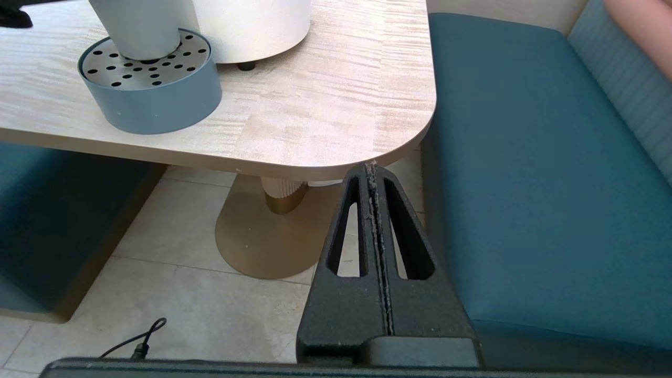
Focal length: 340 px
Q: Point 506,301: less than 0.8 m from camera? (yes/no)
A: yes
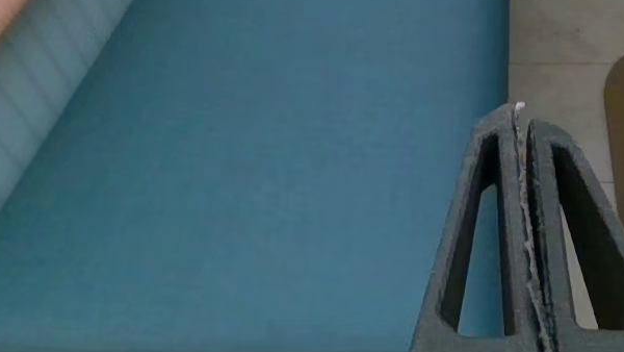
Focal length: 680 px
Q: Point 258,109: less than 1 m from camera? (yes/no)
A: yes
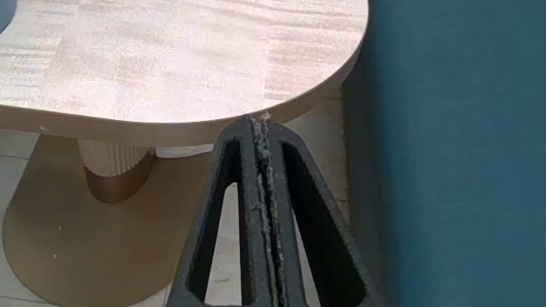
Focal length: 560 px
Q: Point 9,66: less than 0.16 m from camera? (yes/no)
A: no
